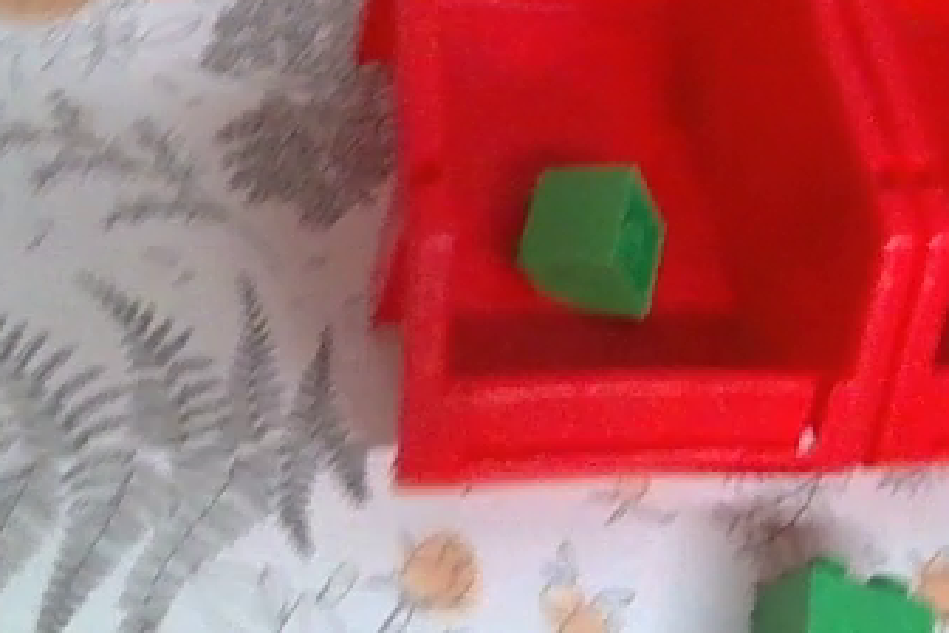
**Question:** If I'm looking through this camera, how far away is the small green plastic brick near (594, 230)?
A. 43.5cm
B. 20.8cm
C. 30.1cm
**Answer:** C. 30.1cm

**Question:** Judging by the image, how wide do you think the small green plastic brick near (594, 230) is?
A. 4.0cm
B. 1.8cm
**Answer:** A. 4.0cm

